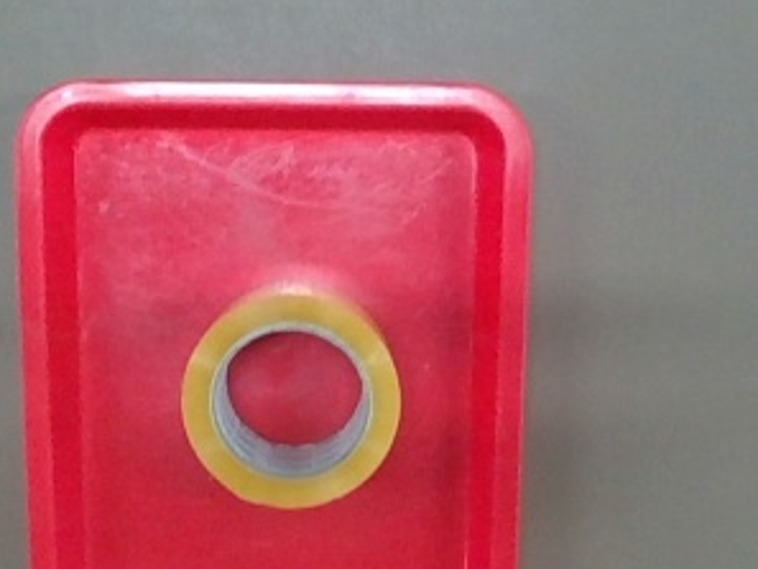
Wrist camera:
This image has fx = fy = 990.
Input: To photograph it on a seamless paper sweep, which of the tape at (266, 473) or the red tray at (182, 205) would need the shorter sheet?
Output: the tape
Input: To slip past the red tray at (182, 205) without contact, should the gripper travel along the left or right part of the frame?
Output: right
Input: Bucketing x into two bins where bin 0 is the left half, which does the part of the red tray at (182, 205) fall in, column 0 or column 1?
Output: column 0
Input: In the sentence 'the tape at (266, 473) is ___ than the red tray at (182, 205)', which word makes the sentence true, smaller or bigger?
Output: smaller
